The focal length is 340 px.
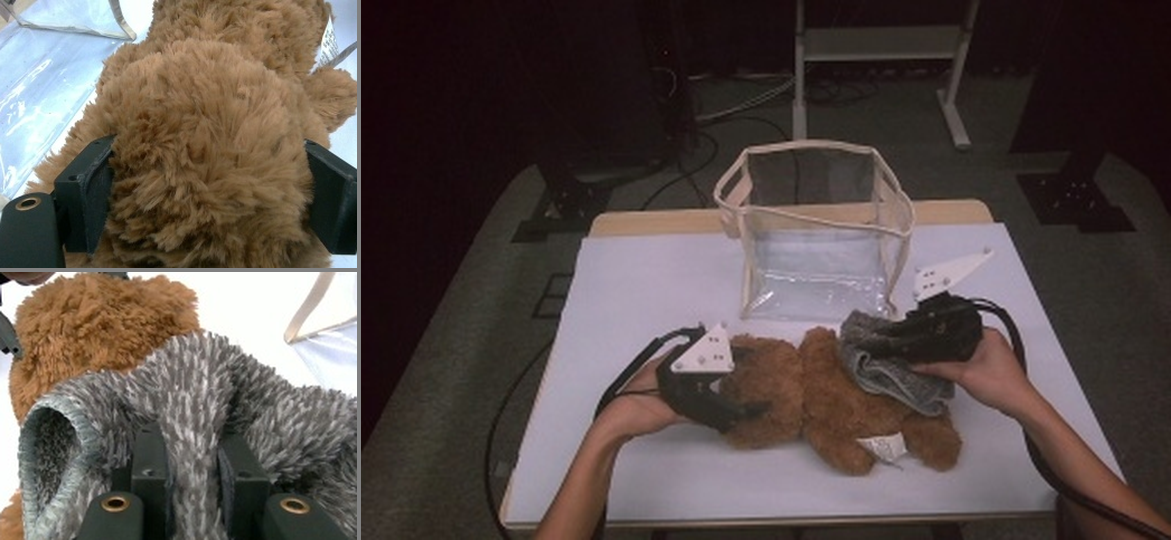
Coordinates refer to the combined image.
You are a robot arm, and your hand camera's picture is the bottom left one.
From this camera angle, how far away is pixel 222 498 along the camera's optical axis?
3.20 inches

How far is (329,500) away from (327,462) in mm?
11

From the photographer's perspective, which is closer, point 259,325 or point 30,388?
point 30,388

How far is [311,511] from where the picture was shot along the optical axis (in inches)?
2.67

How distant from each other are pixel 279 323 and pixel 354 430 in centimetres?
25.8

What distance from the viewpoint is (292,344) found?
0.32 m

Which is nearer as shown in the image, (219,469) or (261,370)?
(219,469)

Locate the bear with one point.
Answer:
(86, 323)

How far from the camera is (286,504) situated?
0.233ft

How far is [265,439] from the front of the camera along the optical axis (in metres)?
0.10

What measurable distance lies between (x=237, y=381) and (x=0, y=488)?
23.0cm

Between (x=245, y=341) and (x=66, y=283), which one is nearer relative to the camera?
(x=66, y=283)

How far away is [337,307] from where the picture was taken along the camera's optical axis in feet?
1.12

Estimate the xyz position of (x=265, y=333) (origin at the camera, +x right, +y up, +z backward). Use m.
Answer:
(0.082, 0.069, -0.335)

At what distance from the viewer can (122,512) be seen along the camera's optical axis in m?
0.07

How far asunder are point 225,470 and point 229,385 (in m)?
0.04

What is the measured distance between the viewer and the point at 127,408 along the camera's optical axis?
10.9 cm

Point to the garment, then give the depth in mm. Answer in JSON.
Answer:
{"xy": [289, 417], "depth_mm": 101}

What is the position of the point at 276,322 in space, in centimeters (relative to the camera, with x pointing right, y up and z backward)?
(9.5, 8.1, -34.3)
